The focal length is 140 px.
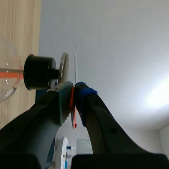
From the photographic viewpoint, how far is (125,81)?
4.880 feet

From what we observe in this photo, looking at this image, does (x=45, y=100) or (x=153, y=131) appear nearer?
(x=45, y=100)

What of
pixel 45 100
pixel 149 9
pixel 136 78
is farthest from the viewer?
pixel 136 78

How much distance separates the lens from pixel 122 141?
0.198ft

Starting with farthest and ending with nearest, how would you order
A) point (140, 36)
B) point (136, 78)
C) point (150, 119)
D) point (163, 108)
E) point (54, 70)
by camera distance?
point (150, 119) > point (163, 108) > point (136, 78) > point (140, 36) > point (54, 70)

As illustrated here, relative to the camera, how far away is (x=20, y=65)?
381 mm

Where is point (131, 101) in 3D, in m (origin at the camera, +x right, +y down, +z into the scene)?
(0.640, 0.231, 1.852)

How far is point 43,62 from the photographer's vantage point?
0.453 feet

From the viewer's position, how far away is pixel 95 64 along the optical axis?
127.8 cm

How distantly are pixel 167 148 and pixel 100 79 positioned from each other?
6.733ft

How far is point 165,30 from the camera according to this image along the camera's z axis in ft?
3.275

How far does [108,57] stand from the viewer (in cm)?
121.5

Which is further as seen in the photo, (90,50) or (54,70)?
(90,50)

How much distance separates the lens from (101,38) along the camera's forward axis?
1.051 metres

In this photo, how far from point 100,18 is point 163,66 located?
0.793m

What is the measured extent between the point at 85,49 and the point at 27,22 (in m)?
0.759

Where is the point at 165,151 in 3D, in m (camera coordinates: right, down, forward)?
(1.491, 1.227, 2.481)

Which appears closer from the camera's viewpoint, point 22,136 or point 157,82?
point 22,136

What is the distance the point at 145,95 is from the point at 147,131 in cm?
141.4

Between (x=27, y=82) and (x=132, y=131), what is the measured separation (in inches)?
116.64

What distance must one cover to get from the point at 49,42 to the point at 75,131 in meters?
2.023

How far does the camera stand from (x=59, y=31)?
99.8cm

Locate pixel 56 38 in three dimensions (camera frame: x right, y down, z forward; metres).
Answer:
(-0.208, -0.350, 1.040)
